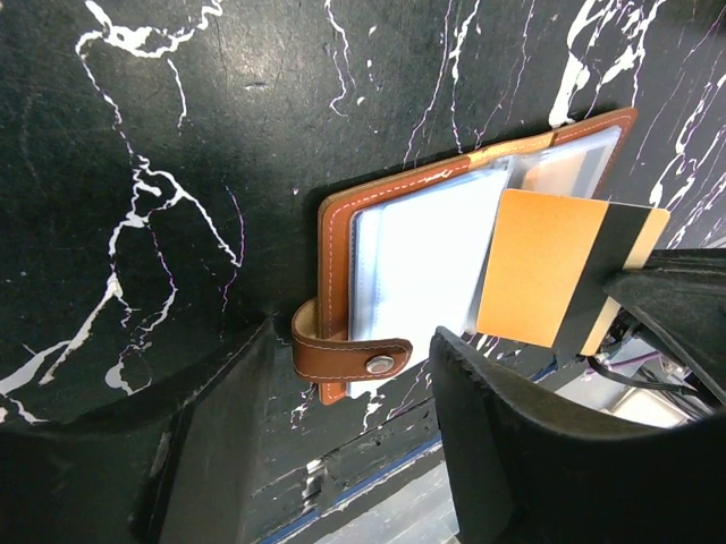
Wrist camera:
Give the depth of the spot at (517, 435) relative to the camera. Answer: 0.066 m
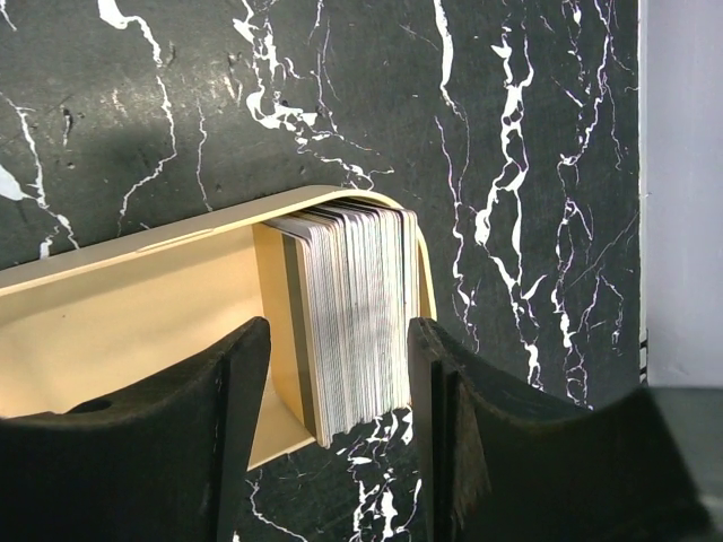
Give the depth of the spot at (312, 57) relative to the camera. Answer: 0.193 m
